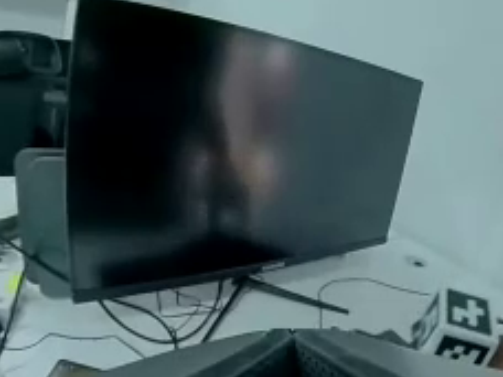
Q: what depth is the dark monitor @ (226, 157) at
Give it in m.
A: 0.442 meters
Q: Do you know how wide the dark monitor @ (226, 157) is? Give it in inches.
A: 14.2 inches
